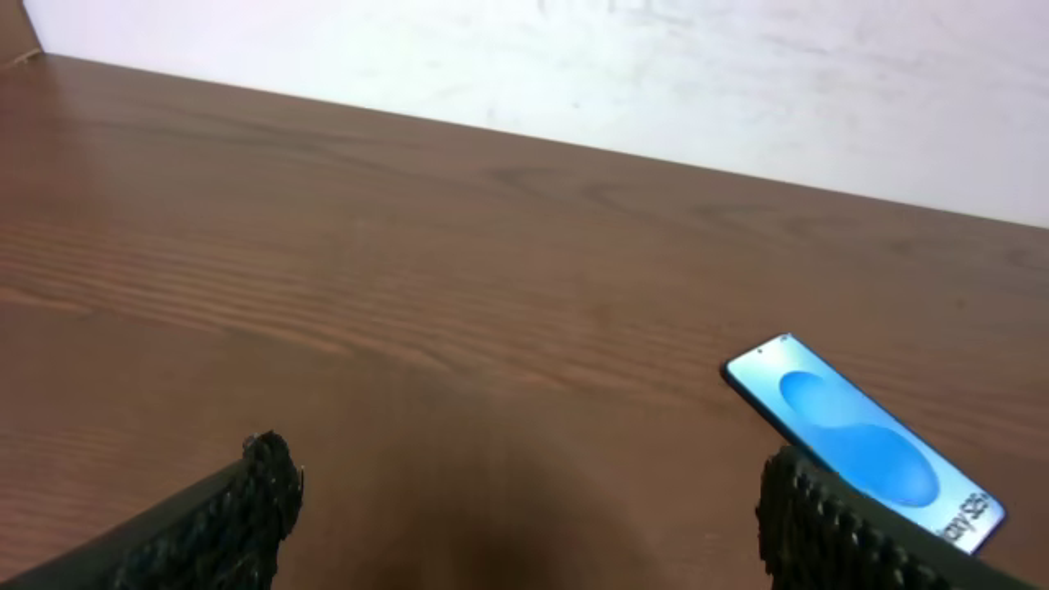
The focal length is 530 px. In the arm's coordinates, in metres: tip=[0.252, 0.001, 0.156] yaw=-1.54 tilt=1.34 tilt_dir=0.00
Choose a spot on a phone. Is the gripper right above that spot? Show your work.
Phone: at (817, 408)
Where the gripper would land: below the picture
Error right in the picture ≈ 0.209 m
Error up in the picture ≈ 0.164 m
Picture right, in the arm's axes = (cos(yaw), sin(yaw)) = (cos(-1.54), sin(-1.54)) = (0.031, -1.000)
Picture up, in the arm's axes = (-sin(yaw), cos(yaw)) = (1.000, 0.031)
Move = error right · picture right + error up · picture up = 0.209 · (0.031, -1.000) + 0.164 · (1.000, 0.031) = (0.170, -0.204) m
Target = tip + move = (0.252, 0.001) + (0.170, -0.204) = (0.422, -0.203) m
Distance to move = √(0.170² + (-0.204)²) = 0.266 m
Lined up (within 0.02 m)? 0.266 ≥ 0.02, so no
